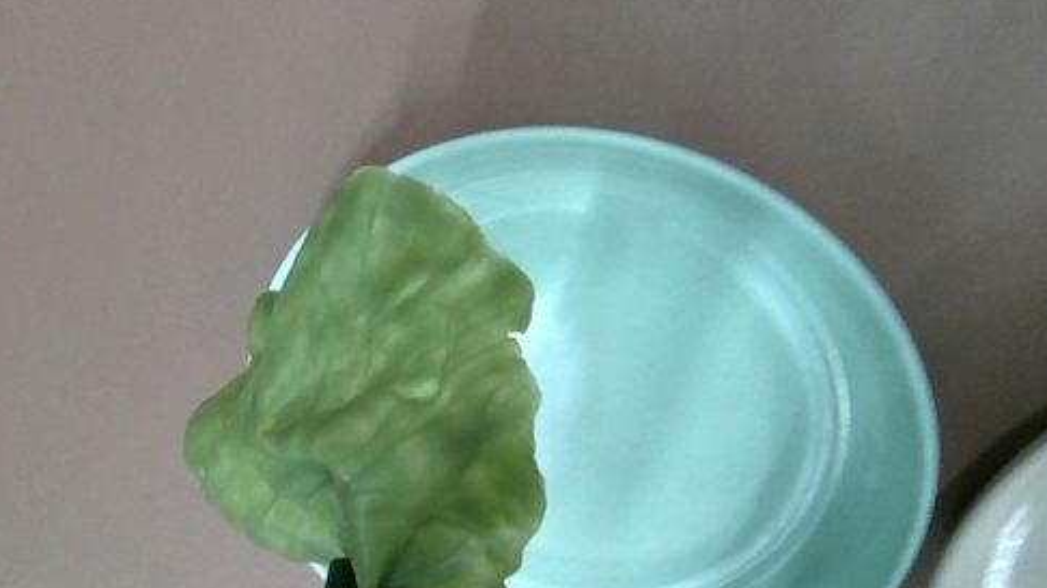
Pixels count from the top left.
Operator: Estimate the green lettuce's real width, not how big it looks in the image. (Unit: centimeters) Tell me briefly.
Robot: 5.9 centimetres wide.
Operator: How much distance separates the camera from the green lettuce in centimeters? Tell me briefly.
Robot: 13.8 centimetres.
